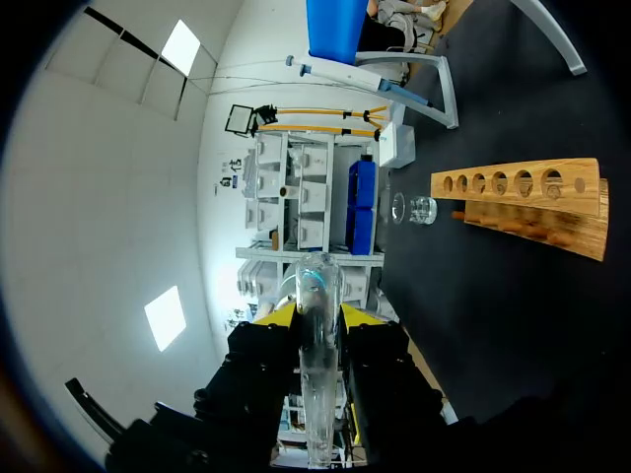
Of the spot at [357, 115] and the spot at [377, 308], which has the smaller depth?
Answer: the spot at [357, 115]
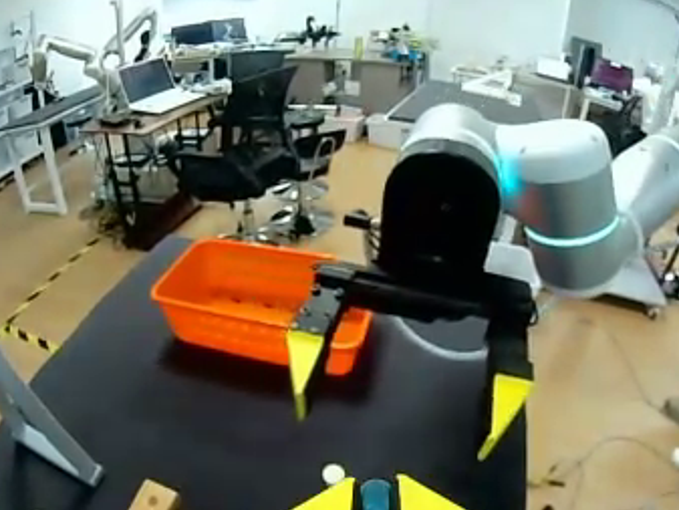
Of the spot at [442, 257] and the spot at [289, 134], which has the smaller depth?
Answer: the spot at [442, 257]
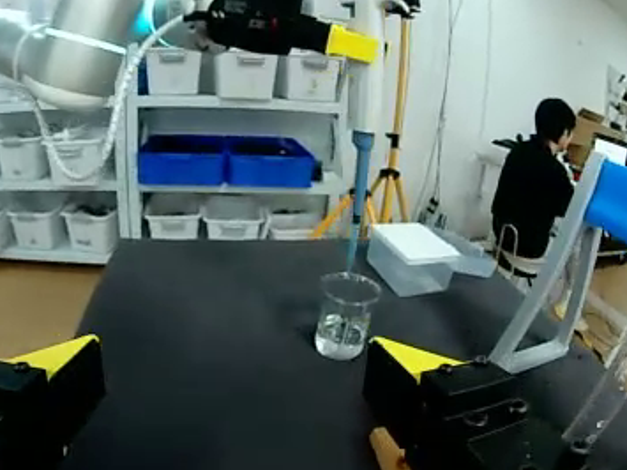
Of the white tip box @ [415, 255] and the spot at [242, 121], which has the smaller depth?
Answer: the white tip box @ [415, 255]
